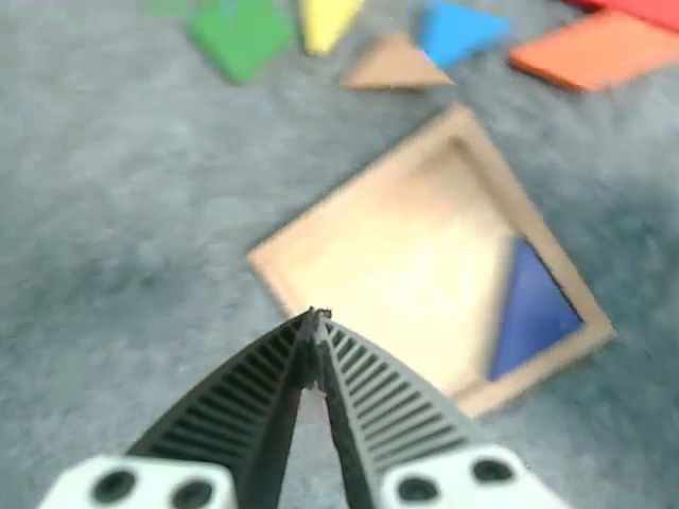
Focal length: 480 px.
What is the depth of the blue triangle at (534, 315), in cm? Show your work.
Actual size ≈ 3.3 cm
Edge pixels: (505, 309), (581, 325)
Size in pixels = √((581 - 505)² + (325 - 309)²) = 78 px
Distance from the camera = focal length × actual size / size in pixels = 480 × 3.3 / 78 = 20.3 cm
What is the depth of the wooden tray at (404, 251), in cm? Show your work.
Actual size ≈ 12.3 cm
Edge pixels: (354, 178), (510, 398)
Size in pixels = √((510 - 354)² + (398 - 178)²) = 270 px
Distance from the camera = focal length × actual size / size in pixels = 480 × 12.3 / 270 = 21.9 cm
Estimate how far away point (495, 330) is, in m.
0.225
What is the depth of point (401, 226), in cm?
22.6
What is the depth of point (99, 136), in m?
0.239
